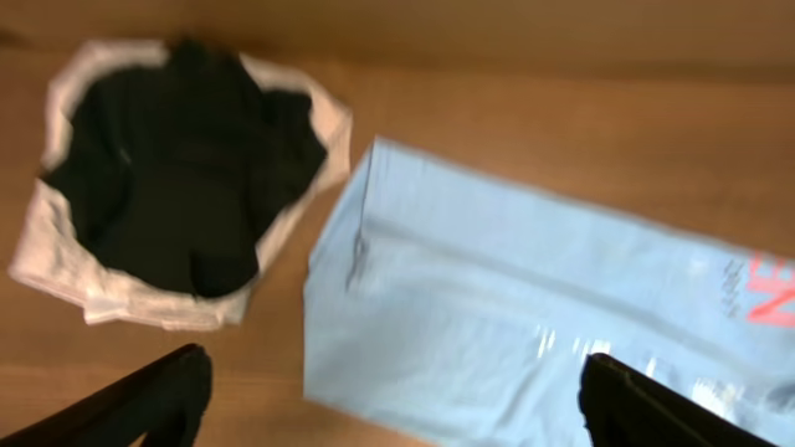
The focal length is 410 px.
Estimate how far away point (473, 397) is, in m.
0.43
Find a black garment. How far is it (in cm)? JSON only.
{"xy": [196, 153], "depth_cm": 32.7}
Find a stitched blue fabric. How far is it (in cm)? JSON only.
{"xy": [485, 279], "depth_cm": 45.2}
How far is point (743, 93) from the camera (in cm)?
50.9
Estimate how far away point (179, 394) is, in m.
0.08
